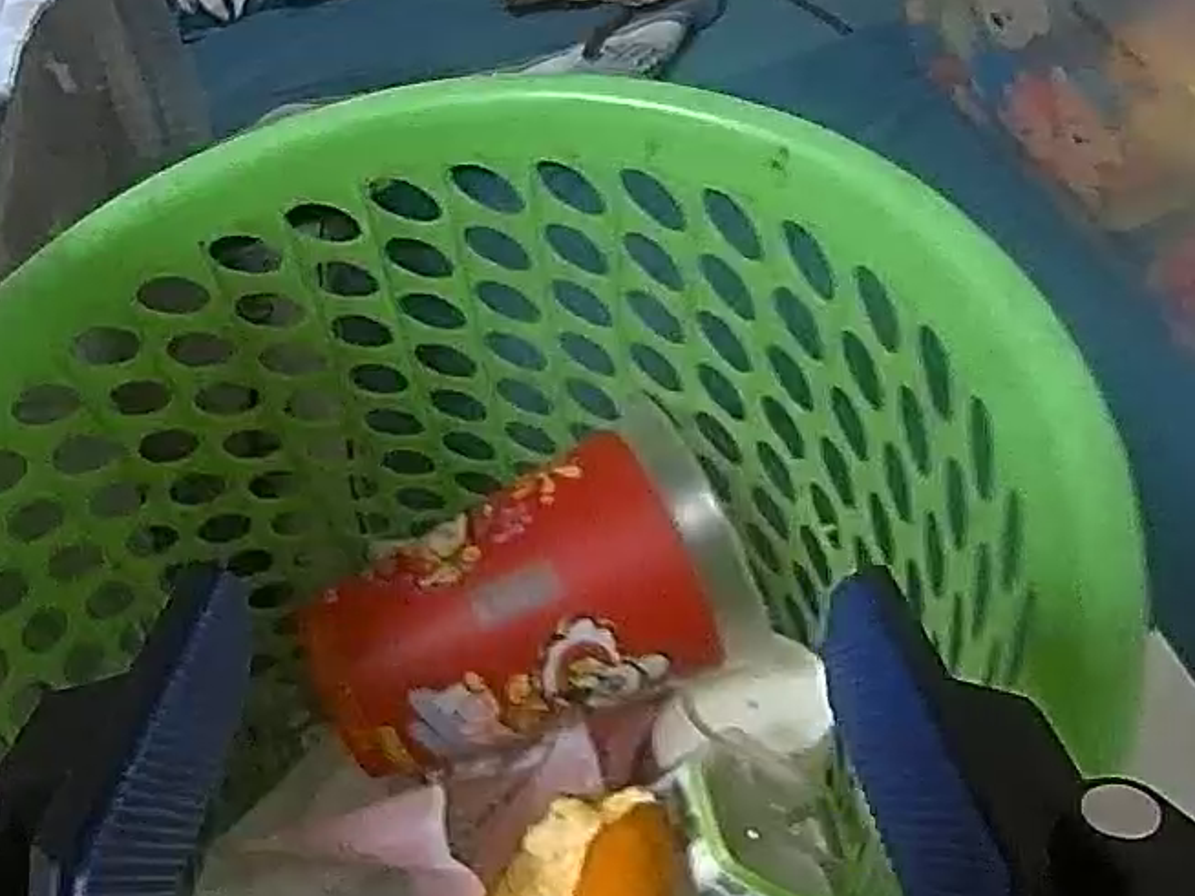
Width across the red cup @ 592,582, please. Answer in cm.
About 6.1 centimetres across.
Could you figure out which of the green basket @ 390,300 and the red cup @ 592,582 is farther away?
The green basket lies farther out.
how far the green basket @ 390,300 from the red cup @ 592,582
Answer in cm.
Best guess: 10.3 centimetres.
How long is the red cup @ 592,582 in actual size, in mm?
Around 118 millimetres, longest side.
